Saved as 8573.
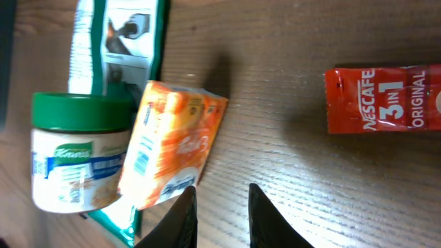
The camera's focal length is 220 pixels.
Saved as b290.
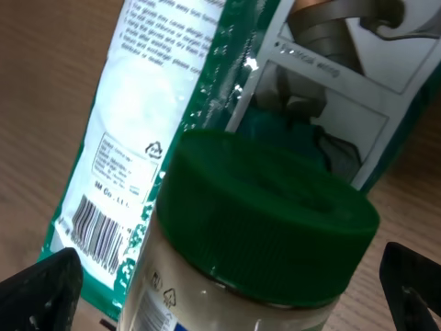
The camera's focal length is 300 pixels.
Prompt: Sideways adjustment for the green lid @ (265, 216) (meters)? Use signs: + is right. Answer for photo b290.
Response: 0.009

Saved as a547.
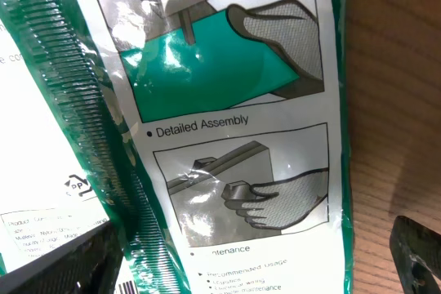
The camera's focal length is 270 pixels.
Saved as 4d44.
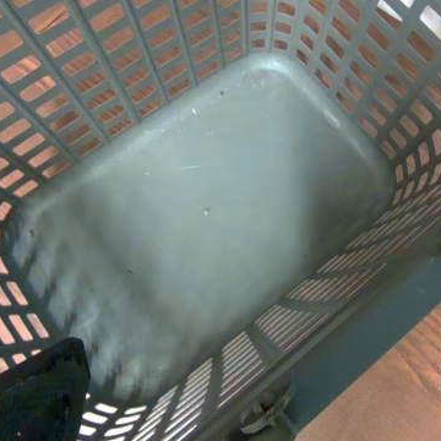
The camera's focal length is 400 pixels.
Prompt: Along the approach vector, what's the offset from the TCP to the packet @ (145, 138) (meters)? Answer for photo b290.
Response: 0.061

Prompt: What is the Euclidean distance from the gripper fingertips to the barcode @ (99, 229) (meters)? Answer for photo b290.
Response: 0.091

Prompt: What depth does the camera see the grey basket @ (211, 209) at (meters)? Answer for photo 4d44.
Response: 0.405

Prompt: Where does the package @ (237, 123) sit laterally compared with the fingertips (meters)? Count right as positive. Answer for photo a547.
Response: -0.004

